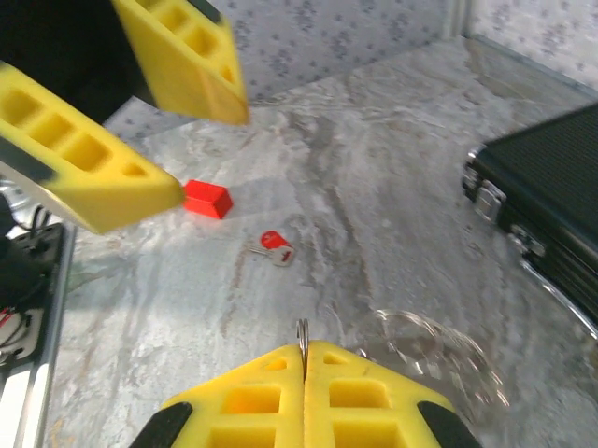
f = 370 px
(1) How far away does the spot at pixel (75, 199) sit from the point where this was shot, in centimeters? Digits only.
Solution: 10.9
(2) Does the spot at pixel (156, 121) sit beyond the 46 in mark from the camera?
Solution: no
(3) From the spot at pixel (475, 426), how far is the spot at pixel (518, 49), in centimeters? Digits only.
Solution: 60.7
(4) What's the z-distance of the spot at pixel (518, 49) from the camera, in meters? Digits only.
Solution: 0.605
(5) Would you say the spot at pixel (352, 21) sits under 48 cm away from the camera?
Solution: no
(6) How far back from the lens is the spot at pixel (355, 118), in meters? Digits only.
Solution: 0.549
